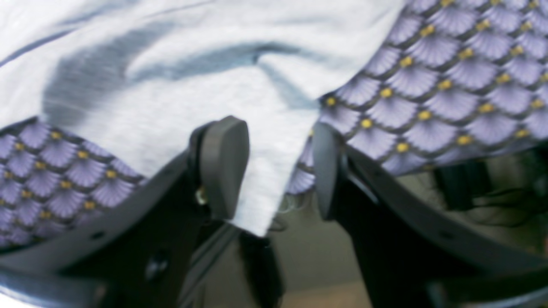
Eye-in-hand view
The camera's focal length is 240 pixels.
I need to know: is the point at (281, 188) over 0.08 m from the camera?
[A] No
[B] Yes
[B]
What's the z-distance of the point at (504, 96) from the camera?
[A] 0.150 m
[B] 0.078 m
[C] 0.289 m
[A]
Can you tell how far the point at (177, 99) is from the camera?
[A] 0.377 m
[B] 0.036 m
[C] 0.173 m
[D] 0.079 m
[C]
Is the point at (93, 208) less than 0.37 m from the camera?
[A] Yes
[B] No
[A]
The point at (50, 132) — depth?
[A] 0.184 m
[B] 0.363 m
[C] 0.094 m
[A]
What's the depth of the point at (223, 49) in this frame?
[A] 0.082 m
[B] 0.167 m
[C] 0.338 m
[D] 0.041 m
[B]
Range to the point at (308, 41)?
[A] 1.189 m
[B] 0.607 m
[C] 0.310 m
[D] 0.158 m
[D]
